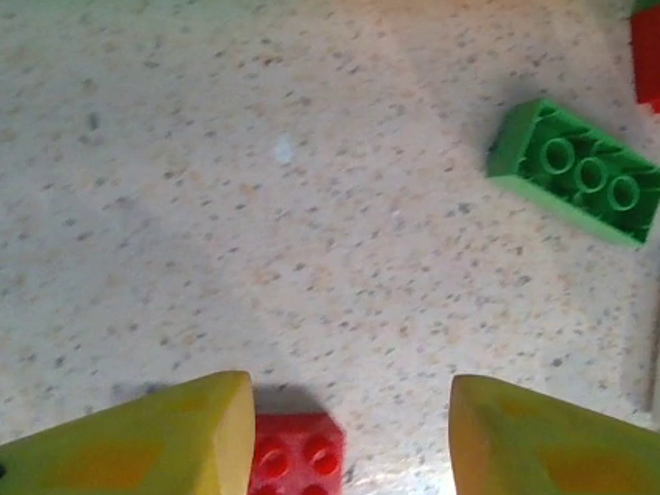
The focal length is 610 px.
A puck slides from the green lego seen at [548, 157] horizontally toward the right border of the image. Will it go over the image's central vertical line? No
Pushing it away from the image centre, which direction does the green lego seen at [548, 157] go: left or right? Right
